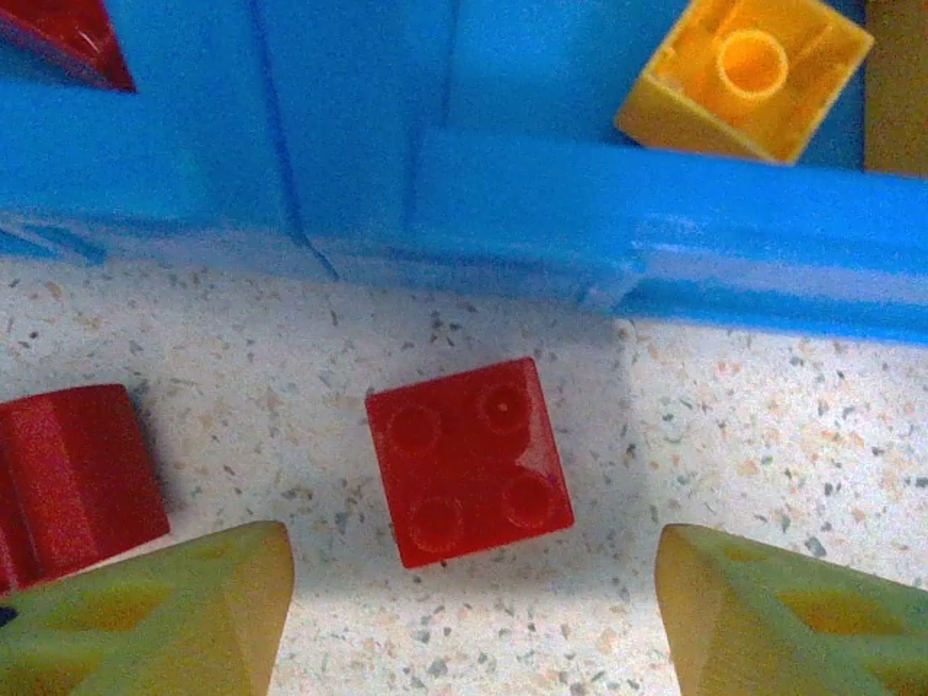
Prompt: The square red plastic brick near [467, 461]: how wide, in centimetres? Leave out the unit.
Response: 3.1

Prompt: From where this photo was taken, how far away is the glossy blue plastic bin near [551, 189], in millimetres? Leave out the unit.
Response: 67

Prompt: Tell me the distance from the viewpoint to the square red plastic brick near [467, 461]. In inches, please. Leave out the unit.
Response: 4.0

